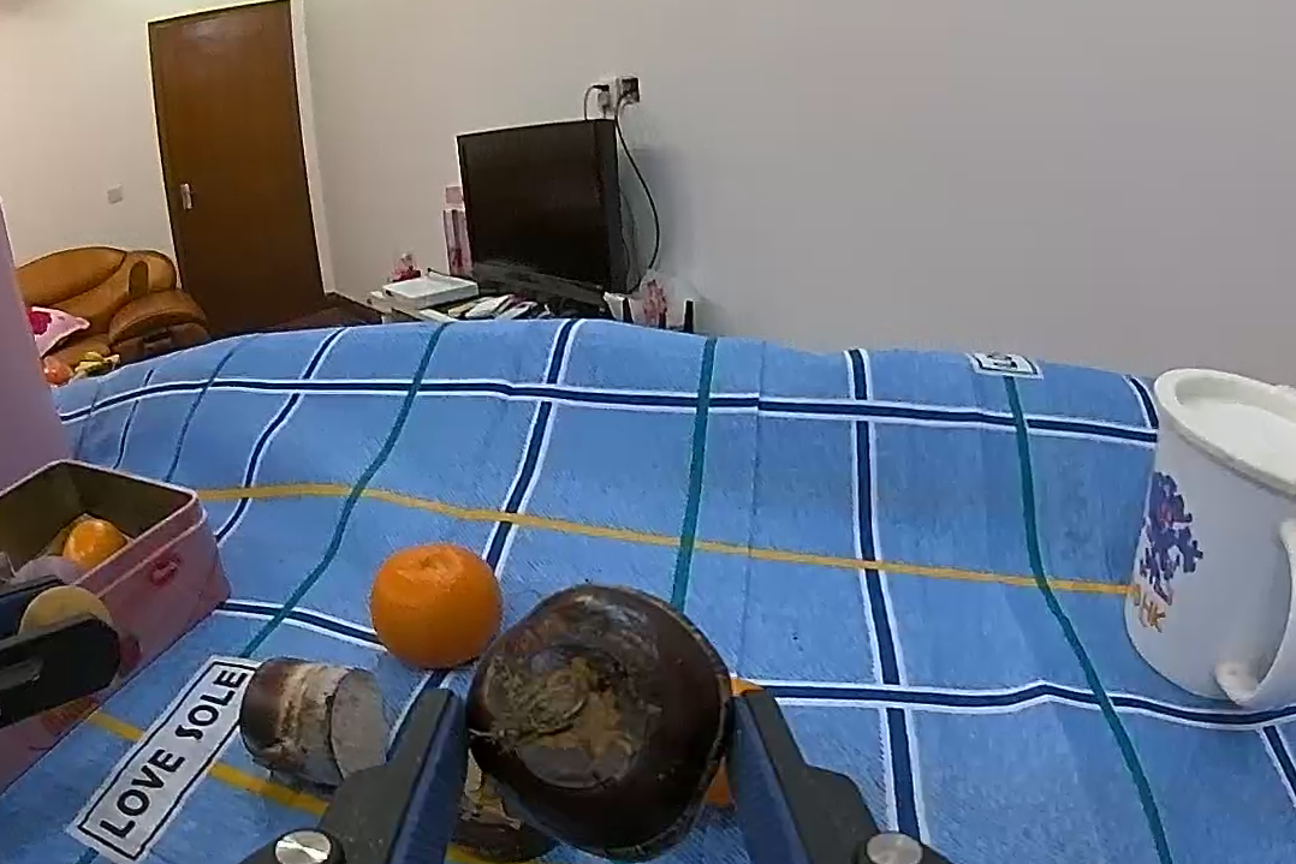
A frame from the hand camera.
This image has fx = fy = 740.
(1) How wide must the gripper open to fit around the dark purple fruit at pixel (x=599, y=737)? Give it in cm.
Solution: about 4.1 centimeters
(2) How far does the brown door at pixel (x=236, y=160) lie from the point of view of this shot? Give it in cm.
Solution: about 359.4 centimeters
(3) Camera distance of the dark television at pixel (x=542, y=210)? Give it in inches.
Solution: about 74.8 inches
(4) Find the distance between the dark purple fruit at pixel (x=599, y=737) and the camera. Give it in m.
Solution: about 0.108 meters
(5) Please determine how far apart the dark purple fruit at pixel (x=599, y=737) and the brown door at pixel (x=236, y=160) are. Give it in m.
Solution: about 4.575 meters
